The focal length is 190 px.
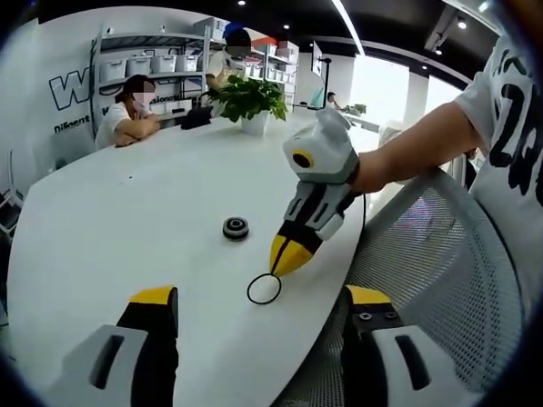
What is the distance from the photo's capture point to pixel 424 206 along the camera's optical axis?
234 mm

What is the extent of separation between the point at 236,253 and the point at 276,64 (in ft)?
16.043

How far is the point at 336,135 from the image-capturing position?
0.188 metres

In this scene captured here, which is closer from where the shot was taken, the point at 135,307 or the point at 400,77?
the point at 135,307

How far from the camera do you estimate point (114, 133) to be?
29.08 inches

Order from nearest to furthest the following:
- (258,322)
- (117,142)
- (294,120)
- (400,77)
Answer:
(258,322)
(117,142)
(294,120)
(400,77)

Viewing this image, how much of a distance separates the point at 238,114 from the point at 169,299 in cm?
90.3

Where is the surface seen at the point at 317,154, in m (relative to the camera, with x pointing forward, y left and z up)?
(0.195, -0.049, 0.051)

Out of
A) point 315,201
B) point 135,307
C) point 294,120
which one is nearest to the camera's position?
point 135,307

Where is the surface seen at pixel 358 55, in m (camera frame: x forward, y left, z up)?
(3.751, -2.457, 4.094)

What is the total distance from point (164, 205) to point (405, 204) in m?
0.473

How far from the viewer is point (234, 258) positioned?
0.271 m

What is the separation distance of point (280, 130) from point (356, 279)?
3.142 feet

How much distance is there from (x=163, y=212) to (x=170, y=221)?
3.8 centimetres

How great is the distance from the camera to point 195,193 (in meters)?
0.412

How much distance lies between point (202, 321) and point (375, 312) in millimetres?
190

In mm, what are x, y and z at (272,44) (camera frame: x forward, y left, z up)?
(2937, -39, 3234)

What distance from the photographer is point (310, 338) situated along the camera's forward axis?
177 mm

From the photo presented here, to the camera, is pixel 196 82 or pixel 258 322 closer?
pixel 258 322

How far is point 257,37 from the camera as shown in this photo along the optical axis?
10.300ft

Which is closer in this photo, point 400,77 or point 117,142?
point 117,142

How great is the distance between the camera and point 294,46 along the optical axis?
379.6 cm

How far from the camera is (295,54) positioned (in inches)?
146.39
